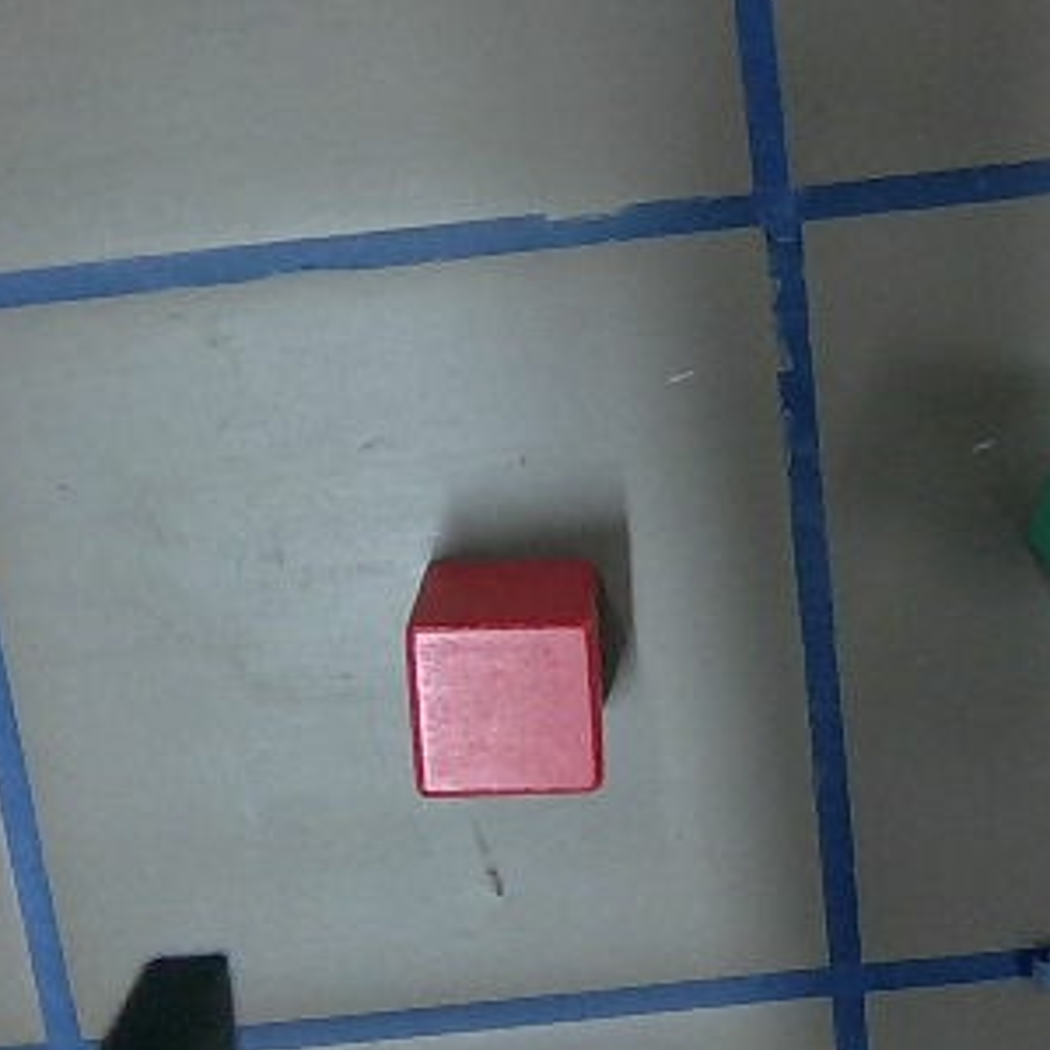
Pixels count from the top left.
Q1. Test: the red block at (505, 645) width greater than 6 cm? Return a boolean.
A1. False

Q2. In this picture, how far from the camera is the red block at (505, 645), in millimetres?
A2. Roughly 413 mm

